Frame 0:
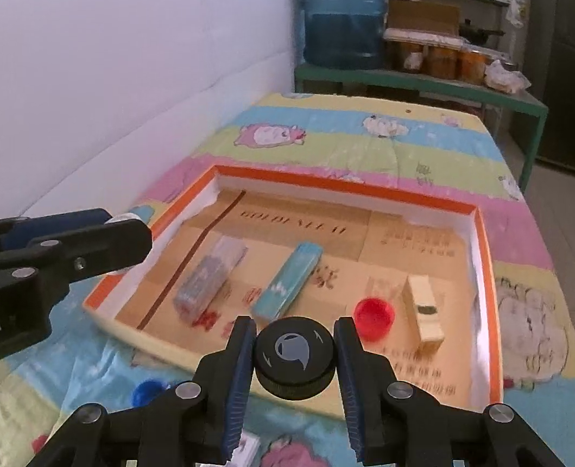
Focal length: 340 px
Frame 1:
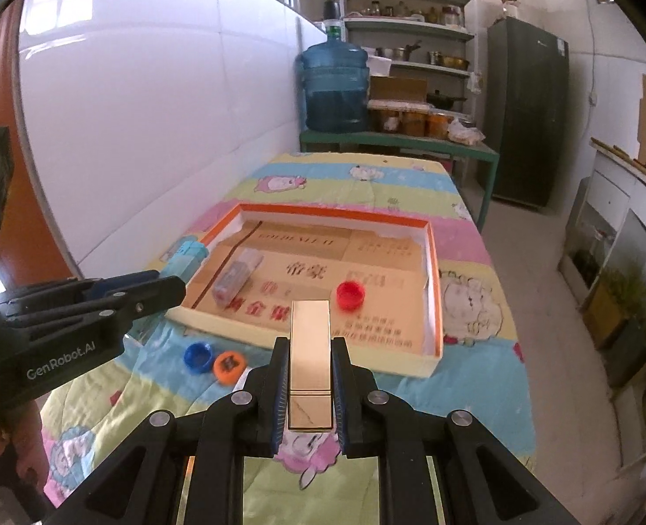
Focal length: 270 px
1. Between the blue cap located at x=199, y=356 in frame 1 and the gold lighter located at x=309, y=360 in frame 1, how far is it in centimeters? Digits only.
17.4
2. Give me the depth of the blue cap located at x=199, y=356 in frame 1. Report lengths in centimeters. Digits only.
23.1
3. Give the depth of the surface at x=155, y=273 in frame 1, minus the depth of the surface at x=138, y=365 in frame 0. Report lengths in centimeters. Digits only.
-5.4
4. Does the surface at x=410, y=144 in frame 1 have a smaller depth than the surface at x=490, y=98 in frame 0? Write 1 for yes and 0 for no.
0
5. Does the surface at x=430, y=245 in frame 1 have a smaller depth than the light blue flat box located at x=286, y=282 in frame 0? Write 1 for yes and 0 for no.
0
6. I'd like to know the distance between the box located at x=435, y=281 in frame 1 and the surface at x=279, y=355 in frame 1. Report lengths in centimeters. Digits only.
22.2
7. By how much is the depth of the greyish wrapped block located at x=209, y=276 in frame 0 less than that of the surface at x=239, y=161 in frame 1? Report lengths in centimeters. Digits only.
35.1
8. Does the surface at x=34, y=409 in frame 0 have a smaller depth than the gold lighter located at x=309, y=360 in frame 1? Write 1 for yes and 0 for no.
0
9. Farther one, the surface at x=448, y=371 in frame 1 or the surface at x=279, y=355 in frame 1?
surface at x=448, y=371 in frame 1
